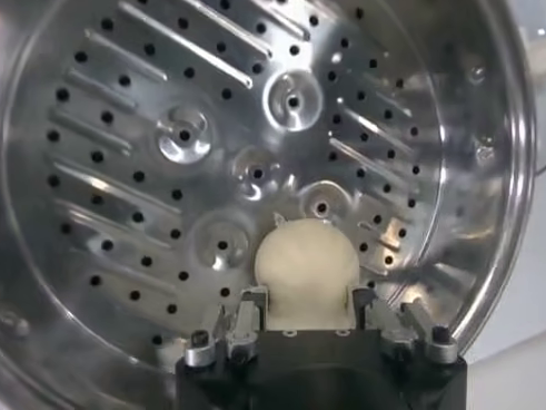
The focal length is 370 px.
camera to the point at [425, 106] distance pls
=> 26.0 centimetres
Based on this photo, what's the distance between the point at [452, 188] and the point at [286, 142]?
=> 12.7 centimetres
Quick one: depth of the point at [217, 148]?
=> 23.5 centimetres
